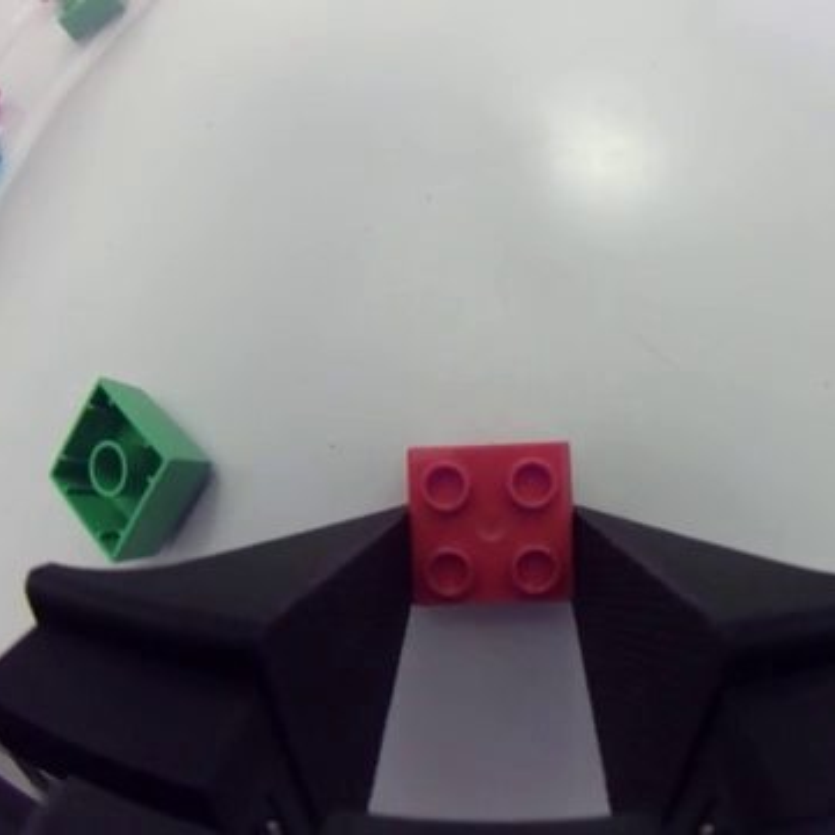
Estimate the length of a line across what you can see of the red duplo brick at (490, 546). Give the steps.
True size ~ 2.9 cm
Edge pixels: (487, 445), (492, 603)
Size in pixels = sqrt((492 - 487)**2 + (603 - 445)**2) = 158 px
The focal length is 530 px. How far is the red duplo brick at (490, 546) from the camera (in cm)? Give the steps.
Depth = focal length * true size / size in pixels = 530 * 2.9 / 158 = 9.7 cm
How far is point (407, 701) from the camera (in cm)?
10.8
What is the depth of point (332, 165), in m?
0.134
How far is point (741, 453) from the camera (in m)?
0.117
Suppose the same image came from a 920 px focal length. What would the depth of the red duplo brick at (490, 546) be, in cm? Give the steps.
Depth = focal length * true size / size in pixels = 920 * 2.9 / 158 = 16.9 cm
